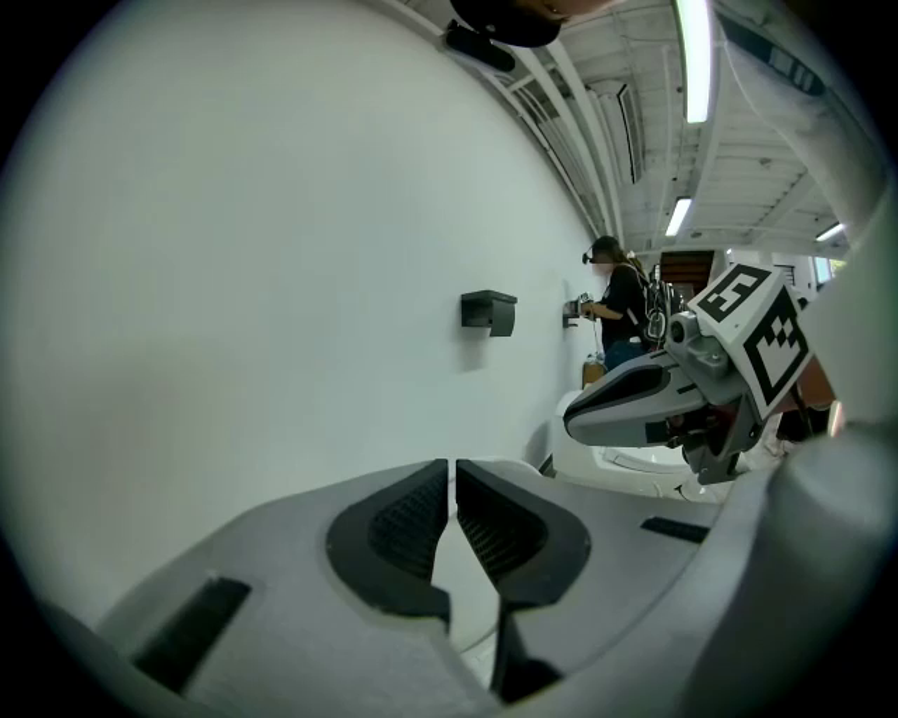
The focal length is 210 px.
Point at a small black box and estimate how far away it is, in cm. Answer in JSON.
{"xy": [487, 310], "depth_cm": 57.7}
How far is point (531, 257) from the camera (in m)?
0.99
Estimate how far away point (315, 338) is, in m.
0.35
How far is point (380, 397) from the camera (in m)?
0.46
